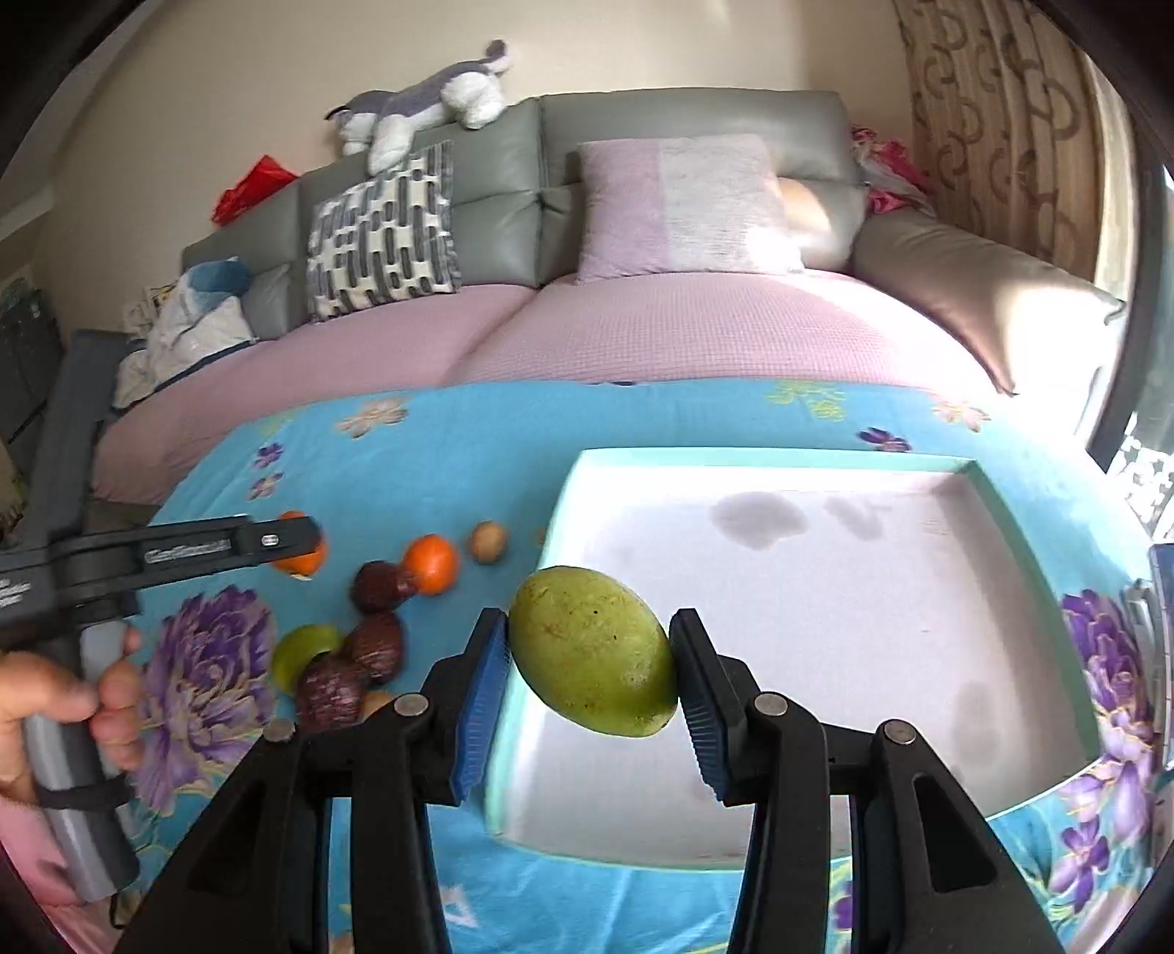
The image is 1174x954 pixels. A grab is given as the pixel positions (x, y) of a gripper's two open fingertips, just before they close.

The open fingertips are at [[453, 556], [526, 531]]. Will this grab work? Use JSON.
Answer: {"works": false, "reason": "blocked"}

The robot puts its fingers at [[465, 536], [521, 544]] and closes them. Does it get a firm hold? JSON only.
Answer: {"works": true}

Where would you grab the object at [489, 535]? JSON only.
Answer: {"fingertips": [[487, 575], [494, 517]]}

